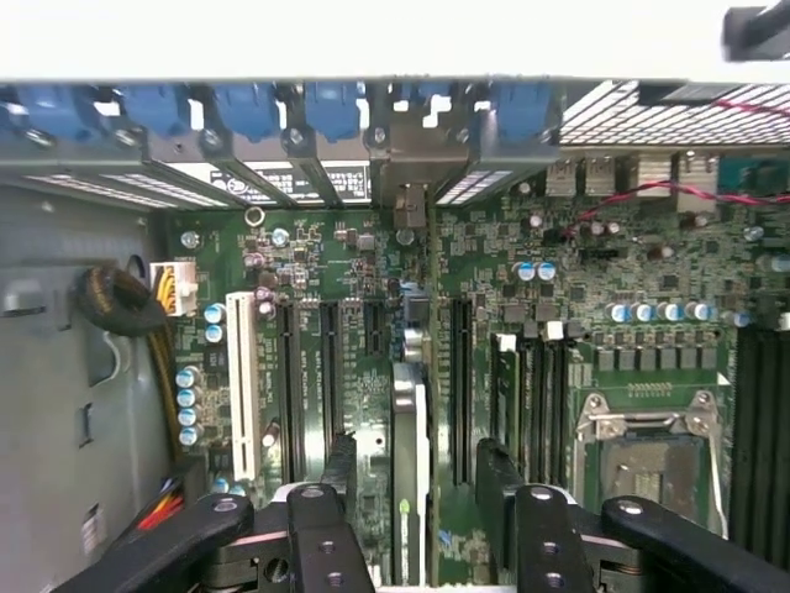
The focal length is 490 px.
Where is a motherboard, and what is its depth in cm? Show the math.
Location: (569, 328)
Edges: (179, 403), (735, 368)
Apparent span = √((735 − 179)² + (403 − 368)²) = 557 px
Actual span ≈ 27.1 cm
Distance = focal length × actual span / apparent span = 490 × 27.1 / 557 = 23.8 cm
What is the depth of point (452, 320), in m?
0.229
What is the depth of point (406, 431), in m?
0.160
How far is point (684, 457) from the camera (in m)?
0.242
